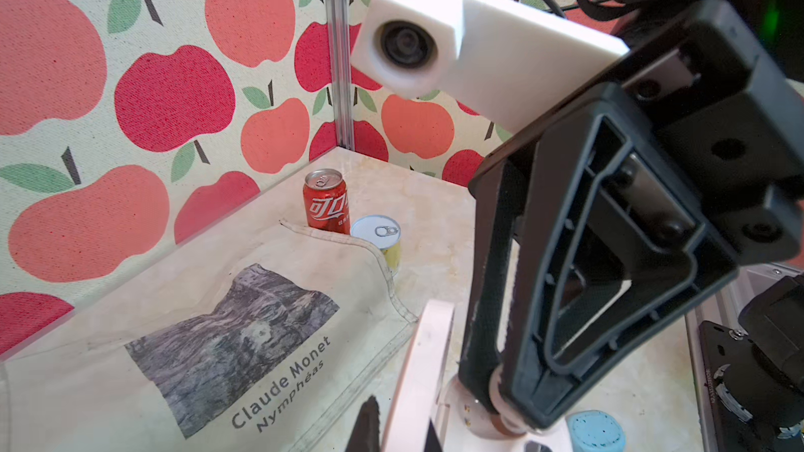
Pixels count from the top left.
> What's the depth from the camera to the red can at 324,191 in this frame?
473 millimeters
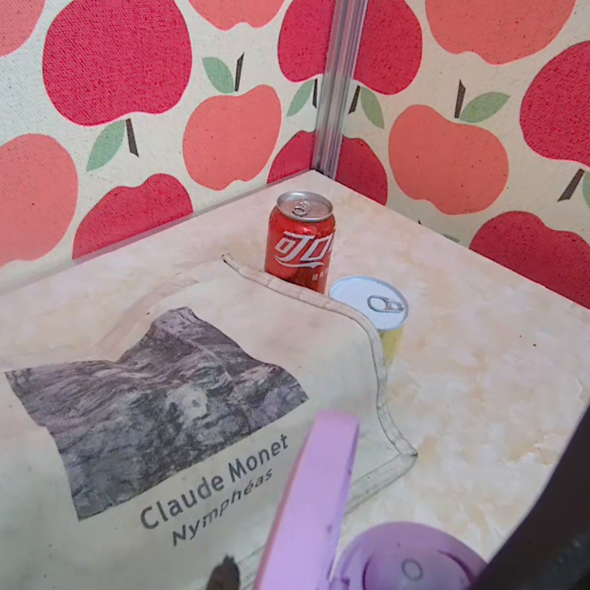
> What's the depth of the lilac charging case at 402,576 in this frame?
103 millimeters
